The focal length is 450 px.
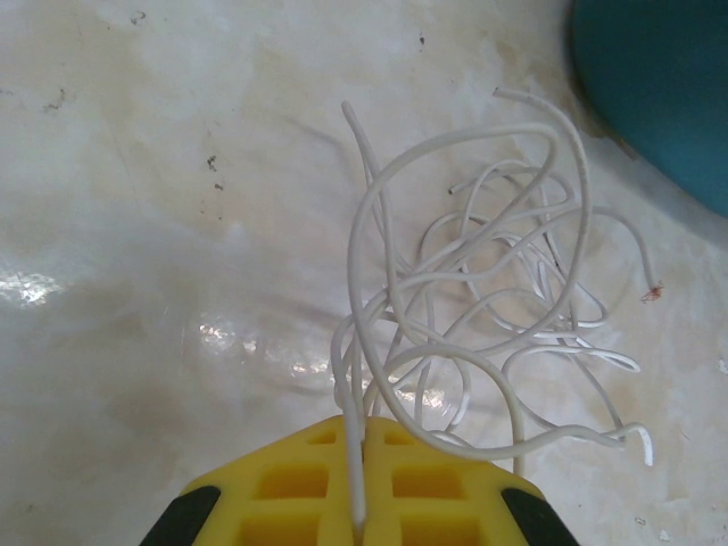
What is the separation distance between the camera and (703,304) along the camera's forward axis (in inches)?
7.80

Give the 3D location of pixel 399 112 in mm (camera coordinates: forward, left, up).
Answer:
(135, -13, 50)

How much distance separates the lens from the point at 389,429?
0.084 metres

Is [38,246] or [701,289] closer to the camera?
[38,246]

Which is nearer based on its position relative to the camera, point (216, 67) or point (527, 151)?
point (216, 67)

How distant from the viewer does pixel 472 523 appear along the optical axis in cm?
5.8

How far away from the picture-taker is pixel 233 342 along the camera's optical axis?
0.107m

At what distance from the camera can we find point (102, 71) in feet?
0.328

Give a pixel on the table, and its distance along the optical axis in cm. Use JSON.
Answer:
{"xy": [137, 228], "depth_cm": 10.0}

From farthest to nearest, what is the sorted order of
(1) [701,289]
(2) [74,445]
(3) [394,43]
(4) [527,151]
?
(1) [701,289] → (4) [527,151] → (3) [394,43] → (2) [74,445]

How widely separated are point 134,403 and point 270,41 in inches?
3.78

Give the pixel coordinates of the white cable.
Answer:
[353, 387]

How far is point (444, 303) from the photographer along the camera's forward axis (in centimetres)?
13.5

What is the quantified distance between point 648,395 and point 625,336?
1.06 inches

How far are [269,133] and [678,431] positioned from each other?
197 mm

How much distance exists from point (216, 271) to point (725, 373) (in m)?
0.226

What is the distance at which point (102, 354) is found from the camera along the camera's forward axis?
0.312 ft

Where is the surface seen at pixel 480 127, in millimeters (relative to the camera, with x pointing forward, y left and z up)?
(146, -41, 49)

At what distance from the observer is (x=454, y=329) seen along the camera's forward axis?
0.447 ft
